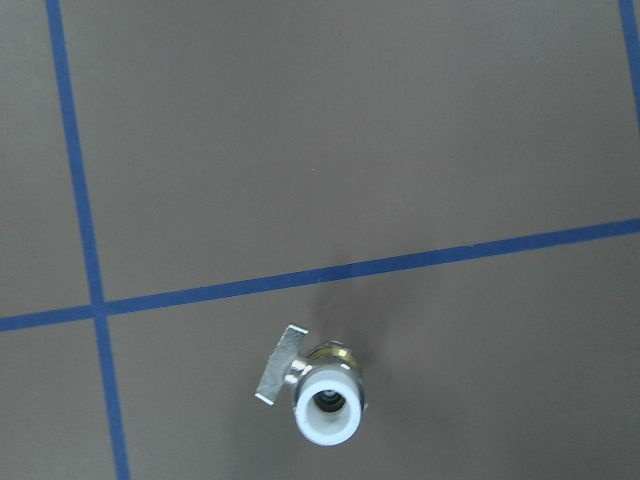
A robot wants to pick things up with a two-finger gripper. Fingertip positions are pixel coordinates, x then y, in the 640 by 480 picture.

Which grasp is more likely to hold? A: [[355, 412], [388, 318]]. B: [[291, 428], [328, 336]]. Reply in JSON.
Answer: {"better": "B", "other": "finger_hits_object"}

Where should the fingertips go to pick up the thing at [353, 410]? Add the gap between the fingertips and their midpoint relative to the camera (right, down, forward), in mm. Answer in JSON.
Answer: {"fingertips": [[293, 429], [331, 337]], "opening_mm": 62, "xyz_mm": [-5, 87, 284]}

